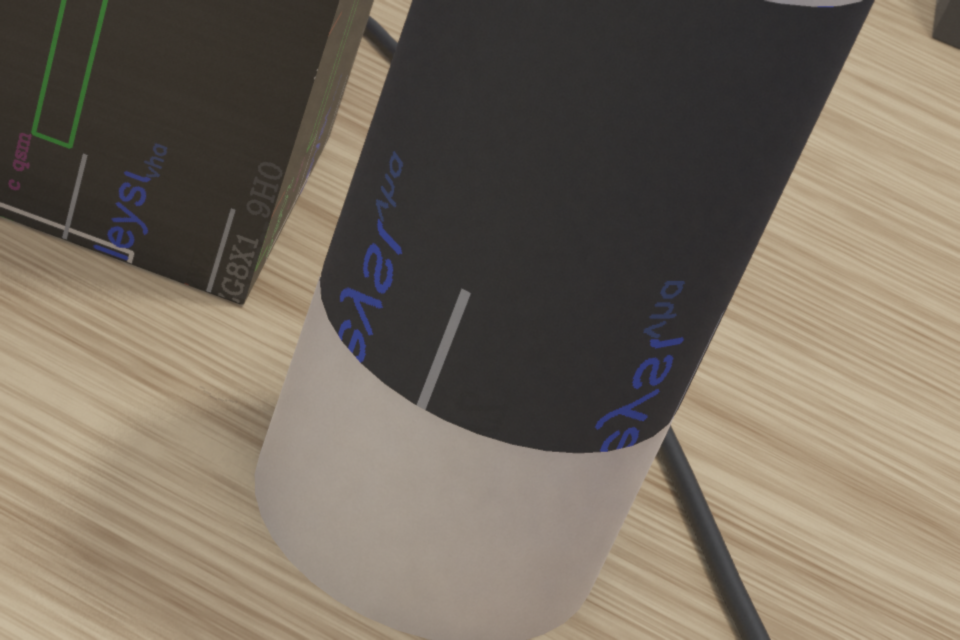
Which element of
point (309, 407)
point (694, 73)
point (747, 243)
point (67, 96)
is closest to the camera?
point (694, 73)

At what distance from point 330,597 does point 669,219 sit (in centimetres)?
8.5

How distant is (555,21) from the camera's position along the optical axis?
0.246 meters

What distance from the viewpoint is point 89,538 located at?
0.964ft

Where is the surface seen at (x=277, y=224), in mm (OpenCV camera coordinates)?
(-38, -18, 365)

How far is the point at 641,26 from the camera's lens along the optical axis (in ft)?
0.796

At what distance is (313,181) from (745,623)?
137mm

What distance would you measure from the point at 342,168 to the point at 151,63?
0.270 ft

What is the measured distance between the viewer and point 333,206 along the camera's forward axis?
1.300ft

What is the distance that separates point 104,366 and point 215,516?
3.9cm

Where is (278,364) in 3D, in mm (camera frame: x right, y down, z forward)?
(-36, 8, 346)

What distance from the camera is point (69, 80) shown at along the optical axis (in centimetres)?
33.8

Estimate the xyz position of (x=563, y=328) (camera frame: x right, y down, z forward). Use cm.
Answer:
(1.2, 0.1, 26.8)

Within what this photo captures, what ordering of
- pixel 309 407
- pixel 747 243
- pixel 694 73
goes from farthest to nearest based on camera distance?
pixel 309 407
pixel 747 243
pixel 694 73

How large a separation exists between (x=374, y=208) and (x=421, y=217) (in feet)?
0.037

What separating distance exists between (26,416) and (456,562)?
7.6cm

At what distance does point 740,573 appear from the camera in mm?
340

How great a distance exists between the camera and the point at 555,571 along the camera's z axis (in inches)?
11.76

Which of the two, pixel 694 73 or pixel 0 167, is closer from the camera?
pixel 694 73

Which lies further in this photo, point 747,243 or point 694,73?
point 747,243

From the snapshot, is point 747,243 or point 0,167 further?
point 0,167

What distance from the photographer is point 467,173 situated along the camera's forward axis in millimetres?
261

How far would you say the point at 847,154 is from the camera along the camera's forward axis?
50.1 centimetres
